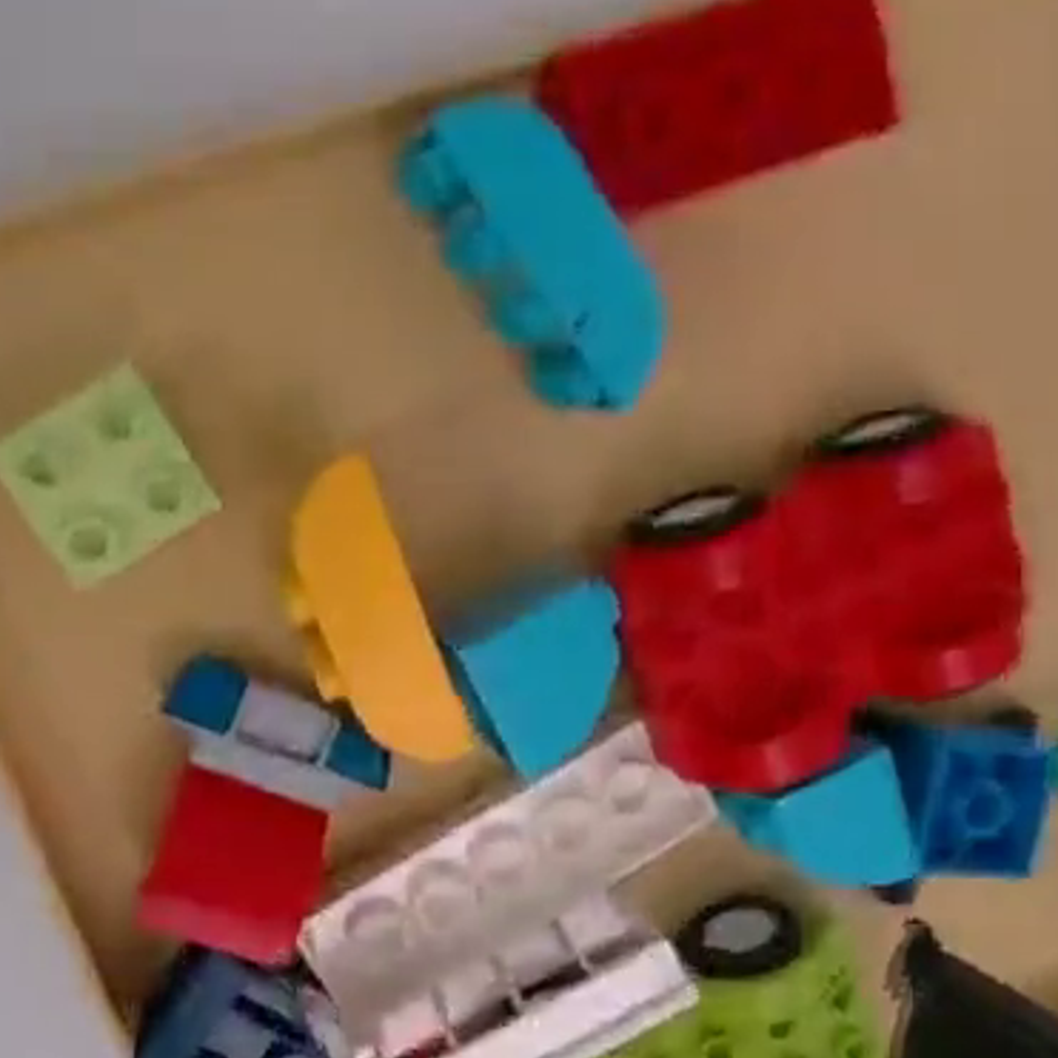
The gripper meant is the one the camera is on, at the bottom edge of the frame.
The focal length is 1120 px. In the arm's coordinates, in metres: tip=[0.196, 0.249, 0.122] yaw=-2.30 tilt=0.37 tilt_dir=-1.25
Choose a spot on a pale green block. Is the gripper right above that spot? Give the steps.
Pale green block: pixel (104, 477)
Where the gripper would land: (265, 687)
Gap right in the picture ≈ -0.031 m
Gap up in the picture ≈ 0.044 m
Picture right, in the arm's axes = (cos(yaw), sin(yaw)) = (cos(-2.30), sin(-2.30)) = (-0.666, -0.746)
Picture up, in the arm's axes = (-sin(yaw), cos(yaw)) = (0.746, -0.666)
Move = gap right · picture right + gap up · picture up = -0.031 · (-0.666, -0.746) + 0.044 · (0.746, -0.666) = (0.053, -0.006) m
Target = tip + move = (0.196, 0.249) + (0.053, -0.006) = (0.249, 0.243) m
Length of the move = √(0.053² + (-0.006)²) = 0.053 m
Lined up (within 0.02 m)? 0.053 ≥ 0.02, so no
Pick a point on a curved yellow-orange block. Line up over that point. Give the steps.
Curved yellow-orange block: pixel (372, 608)
Where the gripper would land: (265, 687)
Gap right in the picture ≈ 0.019 m
Gap up in the picture ≈ 0.019 m
Picture right, in the arm's axes = (cos(yaw), sin(yaw)) = (cos(-2.30), sin(-2.30)) = (-0.666, -0.746)
Picture up, in the arm's axes = (-sin(yaw), cos(yaw)) = (0.746, -0.666)
Move = gap right · picture right + gap up · picture up = 0.019 · (-0.666, -0.746) + 0.019 · (0.746, -0.666) = (0.002, -0.027) m
Target = tip + move = (0.196, 0.249) + (0.002, -0.027) = (0.198, 0.222) m
Length of the move = √(0.002² + (-0.027)²) = 0.027 m
Lined up already (within 0.02 m)? 0.027 ≥ 0.02, so no
